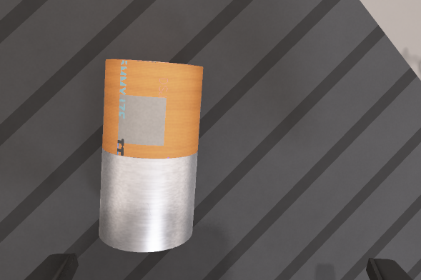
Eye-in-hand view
Is the arm lined up on the battery, give or take 2 centimetres? Return a boolean. -> false
How far forward, along the gripper's axis, is the battery from the tips of the jaws? In centimetres, please. Say it as you would aloud. -> one centimetre
